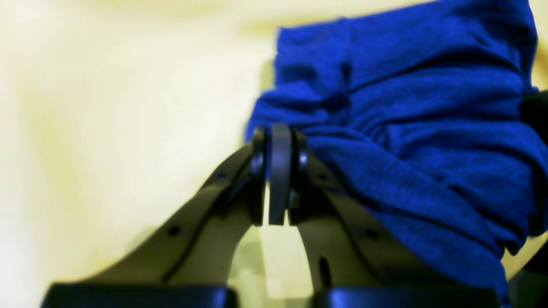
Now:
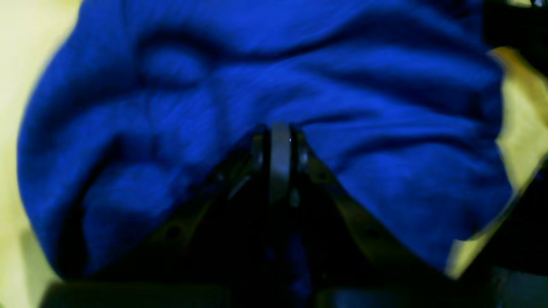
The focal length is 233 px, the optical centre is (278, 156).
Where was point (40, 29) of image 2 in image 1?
[207, 76]
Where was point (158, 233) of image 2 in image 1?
on the gripper
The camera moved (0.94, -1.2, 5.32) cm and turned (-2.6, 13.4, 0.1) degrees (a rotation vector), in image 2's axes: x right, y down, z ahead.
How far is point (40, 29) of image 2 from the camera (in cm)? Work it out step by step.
Same point in image 1: (207, 76)
Lens distortion: too large to triangulate
Depth ≈ 9.1 cm
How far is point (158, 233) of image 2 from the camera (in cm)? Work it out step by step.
Same point in image 1: it moves with the camera, so can't triangulate
Depth ≈ 6.0 cm
